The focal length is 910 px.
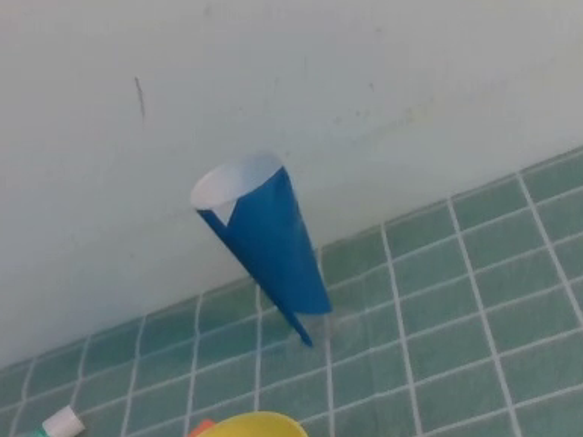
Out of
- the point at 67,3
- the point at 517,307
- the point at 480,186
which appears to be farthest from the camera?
the point at 480,186

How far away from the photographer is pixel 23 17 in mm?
559

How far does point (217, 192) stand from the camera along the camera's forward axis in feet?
1.854

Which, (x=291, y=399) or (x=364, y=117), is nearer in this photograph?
(x=291, y=399)

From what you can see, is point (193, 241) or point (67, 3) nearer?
point (67, 3)

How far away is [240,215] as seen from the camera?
1.639ft

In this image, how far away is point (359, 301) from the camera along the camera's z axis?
56.8cm

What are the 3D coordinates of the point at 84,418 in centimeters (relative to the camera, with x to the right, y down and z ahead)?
(-13.7, 13.2, 59.5)

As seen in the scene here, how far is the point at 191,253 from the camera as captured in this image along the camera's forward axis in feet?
2.121

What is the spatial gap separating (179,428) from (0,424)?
6.27 inches

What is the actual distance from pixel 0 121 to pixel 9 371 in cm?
19.9

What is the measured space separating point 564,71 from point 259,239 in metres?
0.224

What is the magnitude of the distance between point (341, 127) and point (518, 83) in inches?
4.46

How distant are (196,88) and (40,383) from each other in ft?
0.798

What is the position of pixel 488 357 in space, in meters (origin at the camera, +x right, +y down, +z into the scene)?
(0.104, 0.074, 0.483)

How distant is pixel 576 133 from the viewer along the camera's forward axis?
60.0 cm

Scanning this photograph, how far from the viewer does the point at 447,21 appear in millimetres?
563

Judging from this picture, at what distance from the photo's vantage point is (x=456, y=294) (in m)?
0.535

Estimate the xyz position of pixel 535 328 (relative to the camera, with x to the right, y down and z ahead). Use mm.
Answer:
(129, 59, 486)

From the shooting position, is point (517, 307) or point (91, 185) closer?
point (517, 307)

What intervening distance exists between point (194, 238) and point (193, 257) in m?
0.016

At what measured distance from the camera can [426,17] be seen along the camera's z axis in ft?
1.842

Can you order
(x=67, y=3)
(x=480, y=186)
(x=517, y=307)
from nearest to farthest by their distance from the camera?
(x=517, y=307) < (x=67, y=3) < (x=480, y=186)
